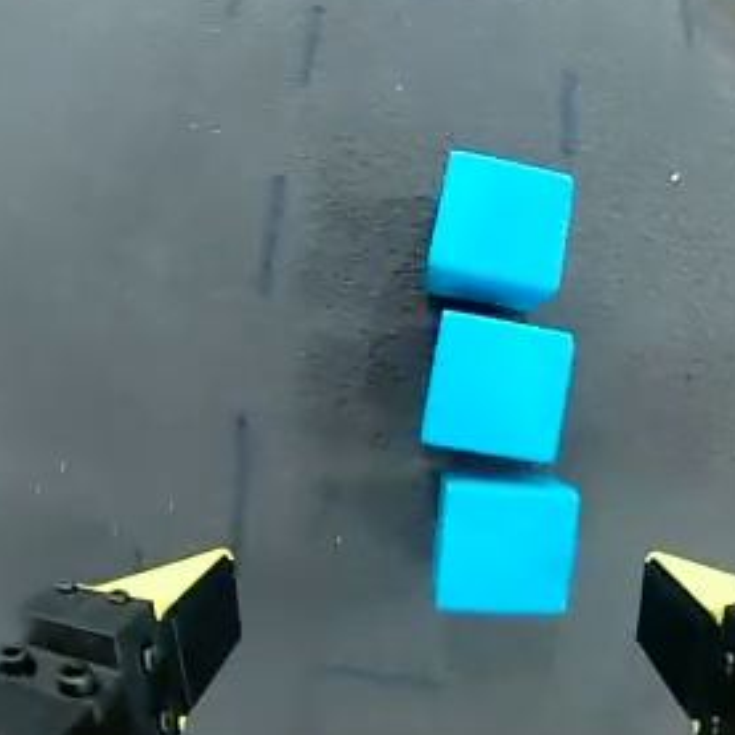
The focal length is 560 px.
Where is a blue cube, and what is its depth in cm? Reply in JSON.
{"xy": [502, 218], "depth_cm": 12.5}
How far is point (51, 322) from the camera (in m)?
0.148
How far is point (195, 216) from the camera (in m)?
0.152
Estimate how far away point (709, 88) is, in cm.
16.2
